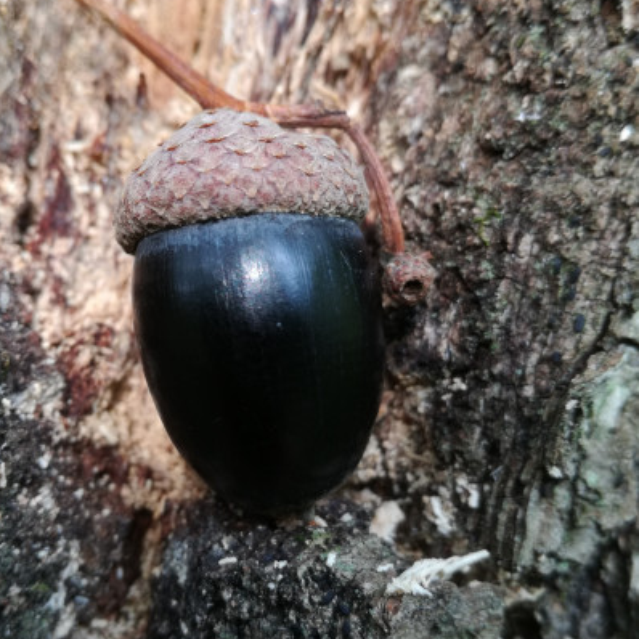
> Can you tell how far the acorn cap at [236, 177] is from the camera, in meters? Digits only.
0.057
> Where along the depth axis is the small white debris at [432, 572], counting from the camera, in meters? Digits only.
0.055
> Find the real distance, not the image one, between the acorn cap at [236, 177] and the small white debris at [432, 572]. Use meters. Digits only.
0.031
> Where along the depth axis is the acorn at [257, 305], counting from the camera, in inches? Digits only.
2.1
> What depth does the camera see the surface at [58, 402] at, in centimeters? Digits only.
6.6
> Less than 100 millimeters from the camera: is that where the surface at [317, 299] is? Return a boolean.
true
